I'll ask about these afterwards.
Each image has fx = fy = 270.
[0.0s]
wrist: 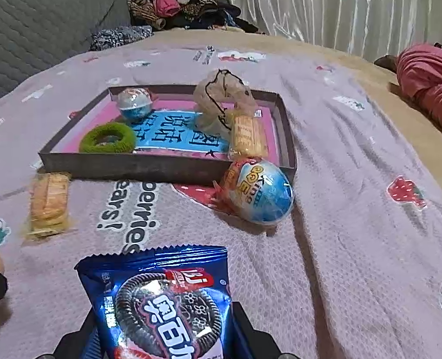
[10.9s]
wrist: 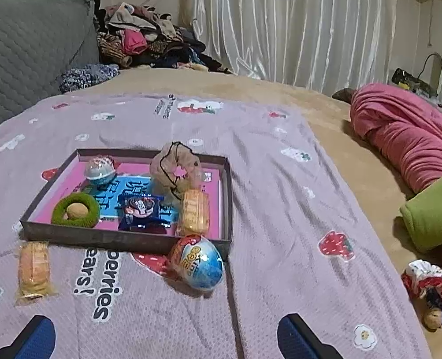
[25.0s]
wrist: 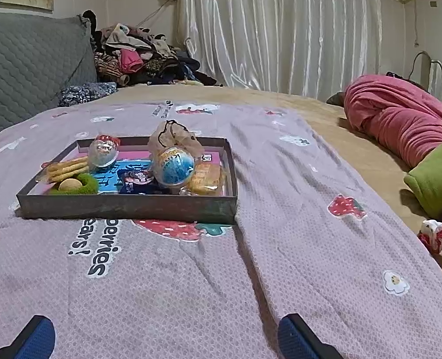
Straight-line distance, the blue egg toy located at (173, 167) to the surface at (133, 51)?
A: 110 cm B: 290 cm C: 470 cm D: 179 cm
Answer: D: 179 cm
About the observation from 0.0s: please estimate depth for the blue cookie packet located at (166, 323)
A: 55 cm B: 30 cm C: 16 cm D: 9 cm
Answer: D: 9 cm
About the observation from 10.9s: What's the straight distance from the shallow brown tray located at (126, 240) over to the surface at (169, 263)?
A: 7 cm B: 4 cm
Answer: A: 7 cm
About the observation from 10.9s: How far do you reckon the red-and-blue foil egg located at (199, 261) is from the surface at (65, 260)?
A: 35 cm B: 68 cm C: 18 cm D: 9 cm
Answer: C: 18 cm
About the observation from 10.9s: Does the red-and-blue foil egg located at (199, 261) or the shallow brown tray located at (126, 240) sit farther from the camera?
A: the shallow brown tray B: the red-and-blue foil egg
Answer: A: the shallow brown tray
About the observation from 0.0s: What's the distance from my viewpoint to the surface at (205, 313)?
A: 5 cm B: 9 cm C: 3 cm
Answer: B: 9 cm
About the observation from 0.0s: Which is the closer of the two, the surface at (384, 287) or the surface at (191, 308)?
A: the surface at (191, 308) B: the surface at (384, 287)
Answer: A: the surface at (191, 308)
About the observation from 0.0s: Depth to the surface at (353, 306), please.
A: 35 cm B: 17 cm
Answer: B: 17 cm
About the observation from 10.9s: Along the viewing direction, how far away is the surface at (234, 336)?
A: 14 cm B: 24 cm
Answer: B: 24 cm
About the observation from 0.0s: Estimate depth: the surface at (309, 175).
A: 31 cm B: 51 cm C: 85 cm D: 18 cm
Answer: A: 31 cm
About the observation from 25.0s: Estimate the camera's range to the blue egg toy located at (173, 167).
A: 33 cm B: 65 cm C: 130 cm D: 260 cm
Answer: A: 33 cm
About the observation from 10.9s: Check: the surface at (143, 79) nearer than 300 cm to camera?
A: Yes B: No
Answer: A: Yes
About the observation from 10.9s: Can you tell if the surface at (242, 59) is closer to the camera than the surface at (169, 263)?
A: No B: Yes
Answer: A: No
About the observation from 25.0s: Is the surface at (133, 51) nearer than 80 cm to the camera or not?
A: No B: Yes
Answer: A: No
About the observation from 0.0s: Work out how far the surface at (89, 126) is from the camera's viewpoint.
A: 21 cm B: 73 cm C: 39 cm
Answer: C: 39 cm
